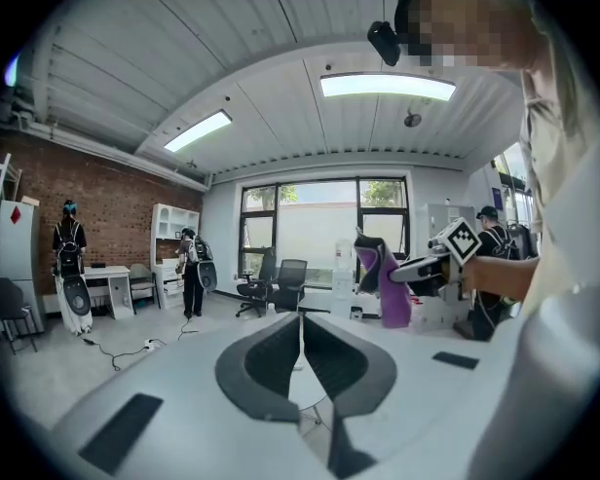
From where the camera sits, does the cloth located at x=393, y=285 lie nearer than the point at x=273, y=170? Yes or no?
yes
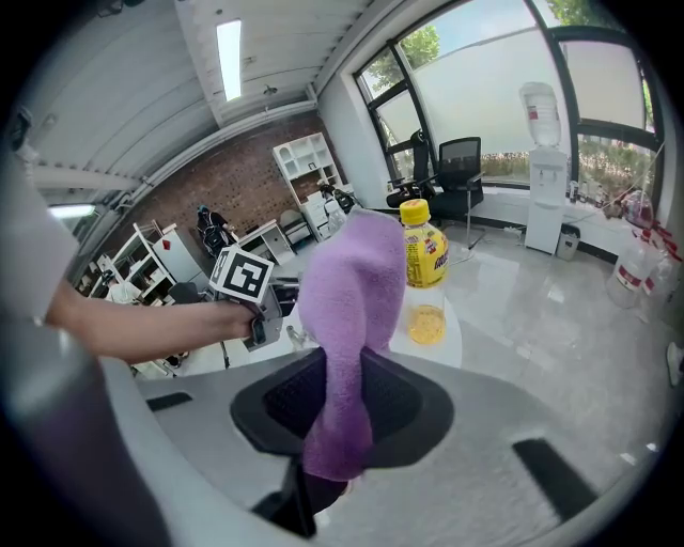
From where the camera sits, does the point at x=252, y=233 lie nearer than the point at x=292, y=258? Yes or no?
yes
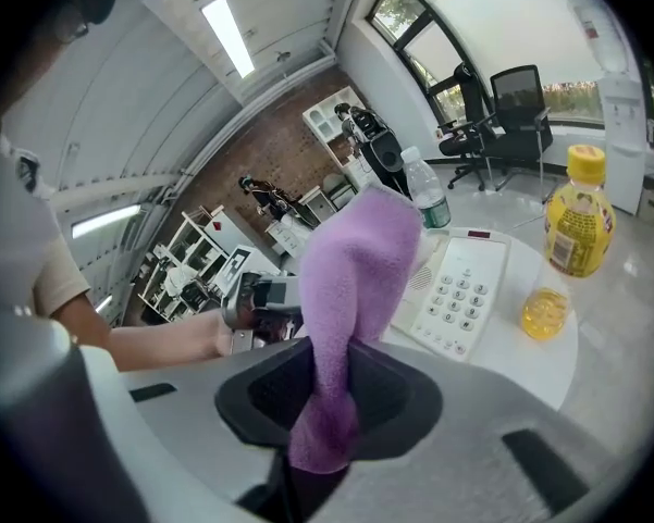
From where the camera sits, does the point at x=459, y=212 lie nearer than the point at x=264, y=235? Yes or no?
yes
